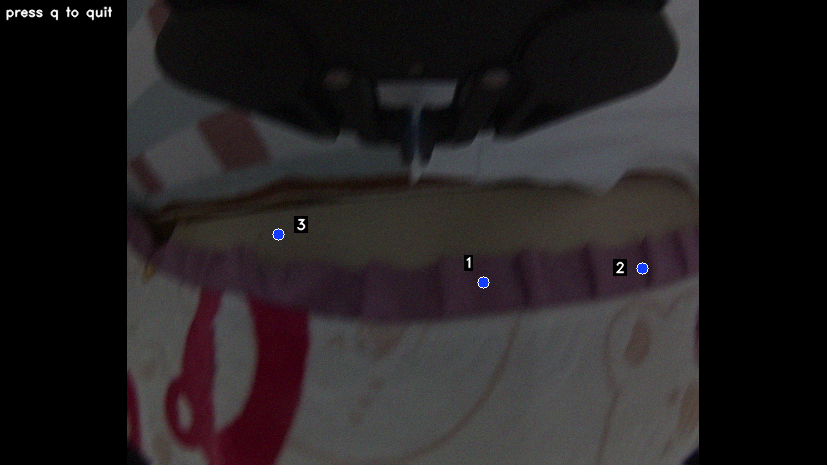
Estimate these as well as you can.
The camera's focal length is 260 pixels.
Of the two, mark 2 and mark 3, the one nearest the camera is mark 2.
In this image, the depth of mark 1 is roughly 0.179 m.
